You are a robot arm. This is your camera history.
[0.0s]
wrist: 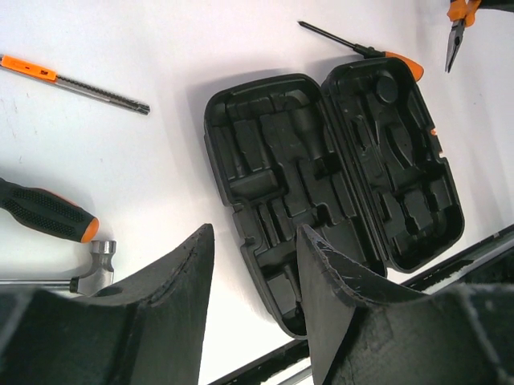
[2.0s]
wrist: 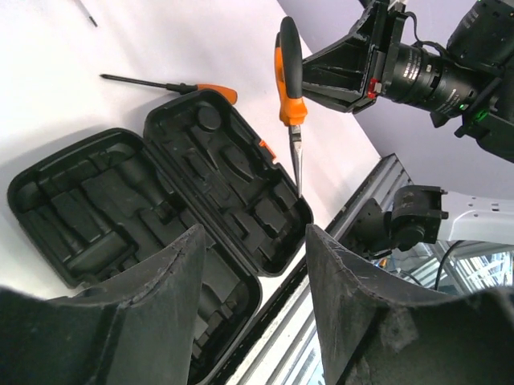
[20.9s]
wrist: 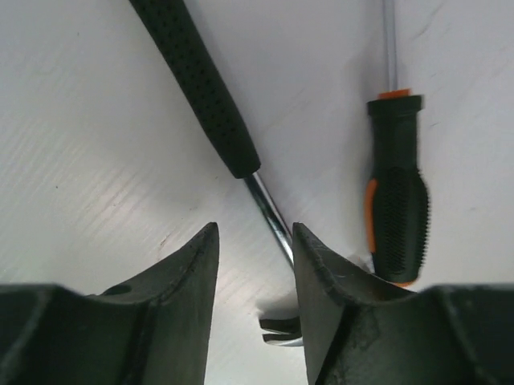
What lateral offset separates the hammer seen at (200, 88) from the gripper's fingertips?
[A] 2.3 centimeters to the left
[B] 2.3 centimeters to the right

[A] 2.3 centimeters to the left

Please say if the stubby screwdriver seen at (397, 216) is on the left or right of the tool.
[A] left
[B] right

[B] right

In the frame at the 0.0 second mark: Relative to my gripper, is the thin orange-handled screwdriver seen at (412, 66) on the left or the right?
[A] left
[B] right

[B] right

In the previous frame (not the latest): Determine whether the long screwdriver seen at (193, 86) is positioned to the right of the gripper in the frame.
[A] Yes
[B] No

[B] No

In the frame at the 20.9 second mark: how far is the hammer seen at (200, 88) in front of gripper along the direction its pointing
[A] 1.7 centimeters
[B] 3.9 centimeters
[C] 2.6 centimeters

[B] 3.9 centimeters

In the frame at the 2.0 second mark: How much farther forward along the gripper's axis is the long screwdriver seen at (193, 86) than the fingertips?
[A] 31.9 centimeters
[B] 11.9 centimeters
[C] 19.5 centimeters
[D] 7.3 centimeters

[A] 31.9 centimeters

